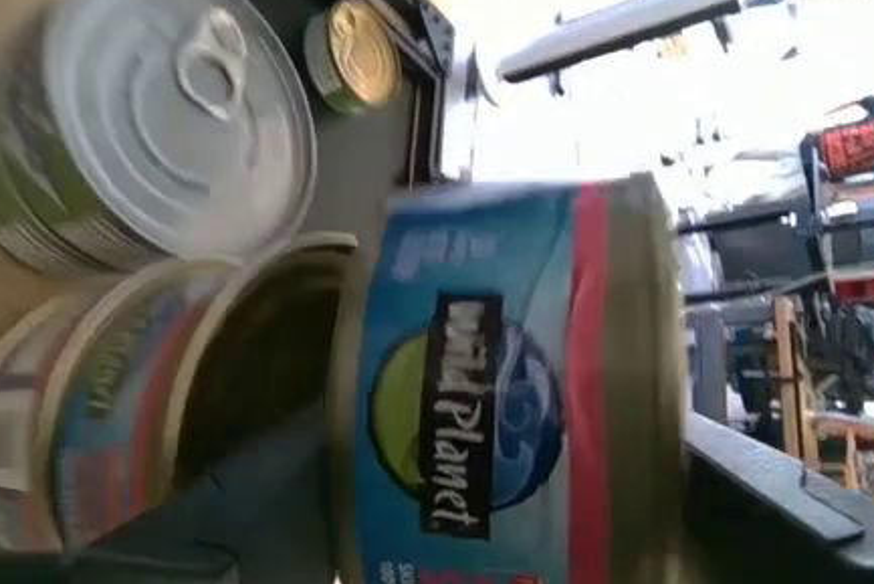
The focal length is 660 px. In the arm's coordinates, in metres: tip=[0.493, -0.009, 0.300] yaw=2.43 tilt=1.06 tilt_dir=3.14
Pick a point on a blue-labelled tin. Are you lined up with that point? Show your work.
Blue-labelled tin: pixel (501, 415)
Spot straight below the gripper: (56, 438)
Error right in the picture ≈ -0.026 m, after correcting for the viewing angle (in raw pixels, the point is right of the landing spot)
Error up in the picture ≈ -0.002 m
Picture right, in the arm's axes = (cos(yaw), sin(yaw)) = (cos(2.43), sin(2.43)) = (-0.757, 0.653)
Picture up, in the arm's axes = (-sin(yaw), cos(yaw)) = (-0.653, -0.757)
Move = error right × picture right + error up × picture up = -0.026 × (-0.757, 0.653) + (-0.002) × (-0.653, -0.757) = (0.021, -0.015) m
New position = tip + move = (0.493, -0.009) + (0.021, -0.015) = (0.514, -0.024) m
Length of the move = √(0.021² + (-0.015)²) = 0.026 m
Lined up (within 0.02 m)? 0.026 ≥ 0.02, so no
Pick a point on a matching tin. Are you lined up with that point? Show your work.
Matching tin: pixel (79, 435)
Spot straight below the gripper: (56, 438)
Error right in the picture ≈ -0.036 m, after correcting for the viewing angle (in raw pixels, the point is right of the landing spot)
Error up in the picture ≈ -0.003 m
Picture right, in the arm's axes = (cos(yaw), sin(yaw)) = (cos(2.43), sin(2.43)) = (-0.757, 0.653)
Picture up, in the arm's axes = (-sin(yaw), cos(yaw)) = (-0.653, -0.757)
Move = error right × picture right + error up × picture up = -0.036 × (-0.757, 0.653) + (-0.003) × (-0.653, -0.757) = (0.029, -0.021) m
New position = tip + move = (0.493, -0.009) + (0.029, -0.021) = (0.522, -0.030) m
Length of the move = √(0.029² + (-0.021)²) = 0.036 m
Lined up (within 0.02 m)? 0.036 ≥ 0.02, so no
